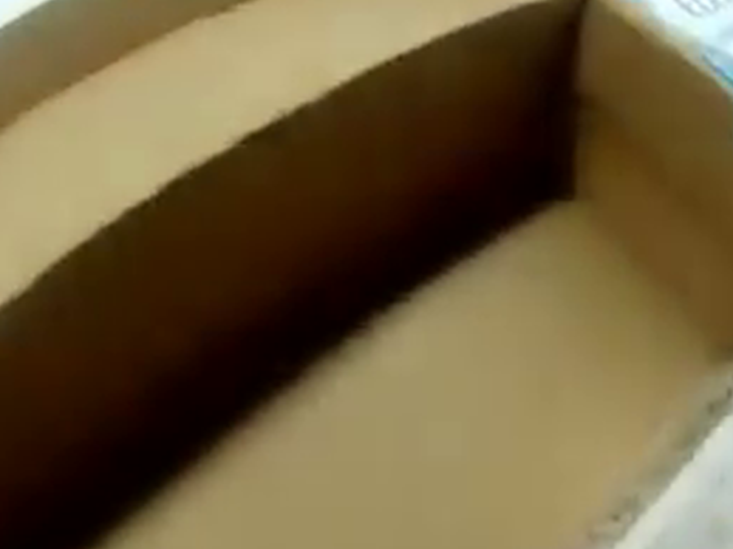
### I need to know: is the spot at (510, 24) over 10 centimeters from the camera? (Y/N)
Y

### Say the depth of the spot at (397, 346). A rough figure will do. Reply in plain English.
The z-distance from the camera to the spot at (397, 346) is 20 centimeters.

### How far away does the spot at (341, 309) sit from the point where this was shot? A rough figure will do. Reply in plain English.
In camera coordinates, the spot at (341, 309) has a depth of 20 centimeters.

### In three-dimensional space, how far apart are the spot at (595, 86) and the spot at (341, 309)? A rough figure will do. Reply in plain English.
A string stretched from the spot at (595, 86) to the spot at (341, 309) would measure 11 centimeters.

